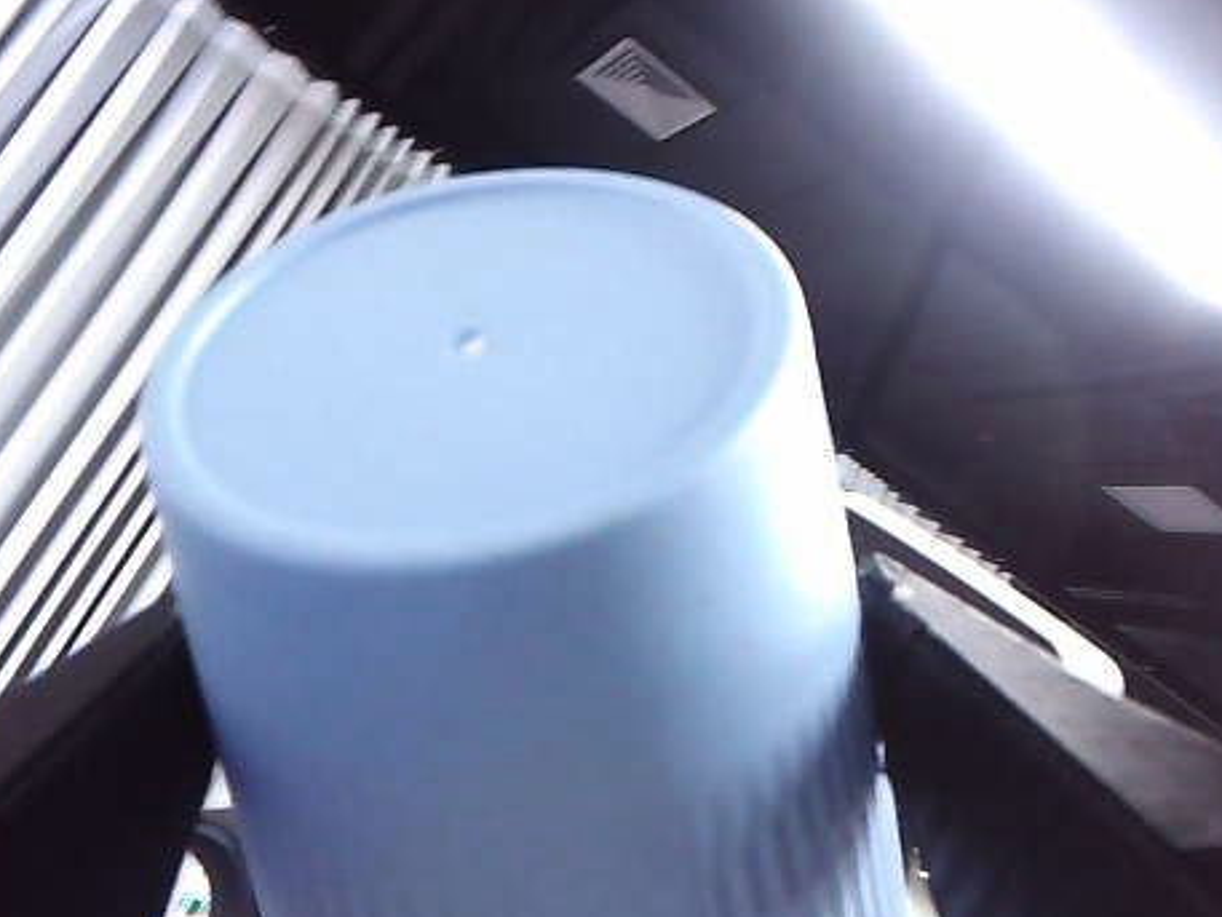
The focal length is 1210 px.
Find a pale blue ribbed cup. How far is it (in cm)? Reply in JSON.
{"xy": [490, 450], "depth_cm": 9.2}
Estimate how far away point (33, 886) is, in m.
0.09
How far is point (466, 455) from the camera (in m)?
0.09
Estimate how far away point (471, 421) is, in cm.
9.4
